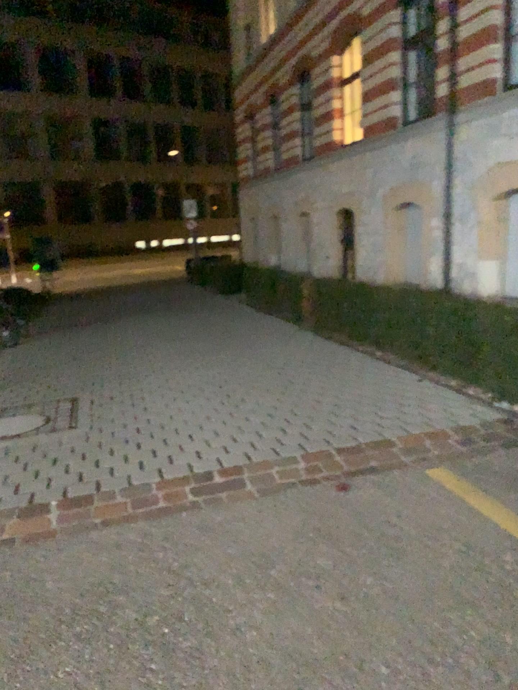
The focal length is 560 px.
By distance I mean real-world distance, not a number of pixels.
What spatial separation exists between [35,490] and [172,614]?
1702 mm

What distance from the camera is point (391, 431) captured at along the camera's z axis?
411cm

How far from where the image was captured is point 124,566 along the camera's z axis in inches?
108

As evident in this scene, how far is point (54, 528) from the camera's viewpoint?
317cm

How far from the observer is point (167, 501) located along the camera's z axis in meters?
3.38

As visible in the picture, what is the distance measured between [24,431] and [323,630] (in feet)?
11.1

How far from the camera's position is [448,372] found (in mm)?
4988

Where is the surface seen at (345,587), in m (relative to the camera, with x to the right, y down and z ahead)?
(0.38, 1.08, 2.43)

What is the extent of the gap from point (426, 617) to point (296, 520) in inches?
37.3

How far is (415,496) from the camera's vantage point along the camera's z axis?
3203 mm

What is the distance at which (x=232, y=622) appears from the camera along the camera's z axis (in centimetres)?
226

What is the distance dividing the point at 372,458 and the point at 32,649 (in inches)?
89.4

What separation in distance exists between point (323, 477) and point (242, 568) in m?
1.05

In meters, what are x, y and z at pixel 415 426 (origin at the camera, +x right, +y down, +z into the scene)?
(1.16, 0.65, 4.16)

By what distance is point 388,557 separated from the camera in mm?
2619

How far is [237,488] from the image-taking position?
11.5 feet

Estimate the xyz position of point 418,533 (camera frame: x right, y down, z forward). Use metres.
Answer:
(0.80, 0.98, 2.81)
